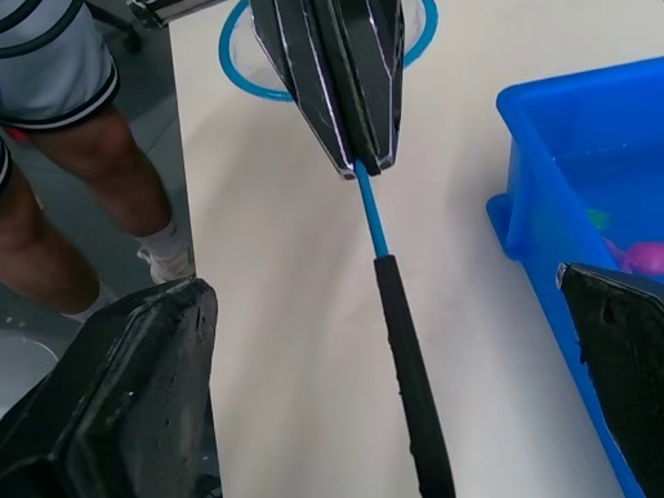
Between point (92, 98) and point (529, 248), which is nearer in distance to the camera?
point (529, 248)

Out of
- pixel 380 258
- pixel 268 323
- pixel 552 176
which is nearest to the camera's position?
pixel 380 258

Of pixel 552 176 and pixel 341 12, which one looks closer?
pixel 341 12

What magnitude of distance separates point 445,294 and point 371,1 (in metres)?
0.176

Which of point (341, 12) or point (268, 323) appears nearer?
point (341, 12)

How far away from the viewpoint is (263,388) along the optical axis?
252 millimetres

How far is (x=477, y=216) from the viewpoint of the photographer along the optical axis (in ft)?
0.940

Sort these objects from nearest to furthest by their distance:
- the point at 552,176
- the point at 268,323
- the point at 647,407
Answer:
the point at 647,407 → the point at 552,176 → the point at 268,323

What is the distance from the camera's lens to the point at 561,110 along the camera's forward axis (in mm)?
226

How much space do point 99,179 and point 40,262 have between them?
16.0 centimetres

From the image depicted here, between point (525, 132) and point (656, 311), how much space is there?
15.4 centimetres

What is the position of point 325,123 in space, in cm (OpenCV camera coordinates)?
(-0.1, -2.7, 10.9)

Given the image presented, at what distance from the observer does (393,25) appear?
0.115 meters

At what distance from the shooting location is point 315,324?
0.882ft

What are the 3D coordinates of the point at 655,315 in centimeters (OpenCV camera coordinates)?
(4.5, 0.9, 6.8)

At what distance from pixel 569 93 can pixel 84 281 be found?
0.895 m

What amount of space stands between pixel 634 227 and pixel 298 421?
19.5 cm

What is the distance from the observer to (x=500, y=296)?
254 millimetres

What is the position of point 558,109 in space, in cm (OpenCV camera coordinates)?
(10.4, -6.4, 22.5)

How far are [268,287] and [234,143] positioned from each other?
0.126 meters

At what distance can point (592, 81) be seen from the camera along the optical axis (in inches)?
8.59

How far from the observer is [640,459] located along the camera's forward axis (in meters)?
0.074

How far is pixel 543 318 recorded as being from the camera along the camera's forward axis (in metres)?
0.242
